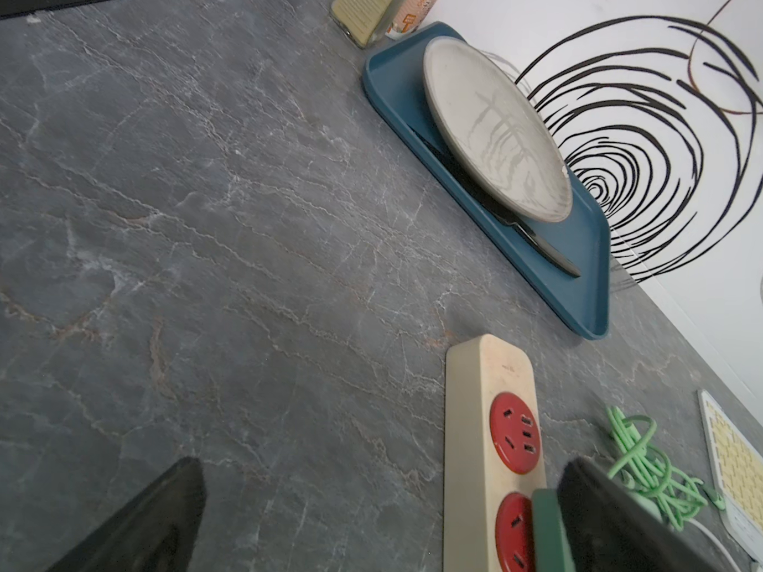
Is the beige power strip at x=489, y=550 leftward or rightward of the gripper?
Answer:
right
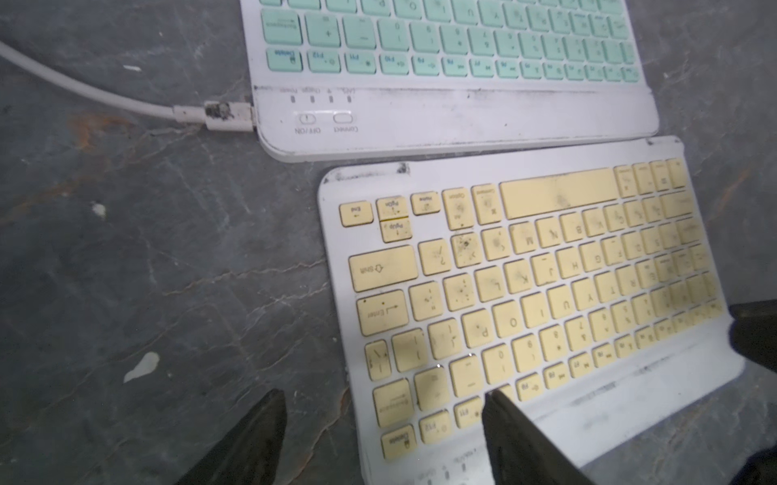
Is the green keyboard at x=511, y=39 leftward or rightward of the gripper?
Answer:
right
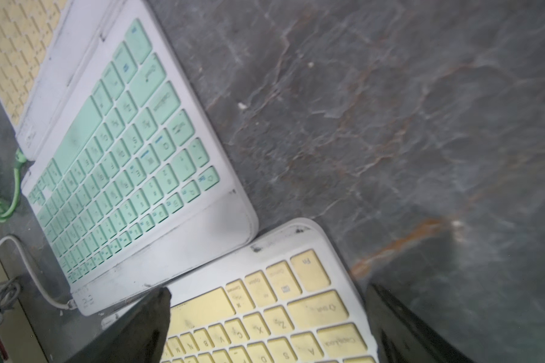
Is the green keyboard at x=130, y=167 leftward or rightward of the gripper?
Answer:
left
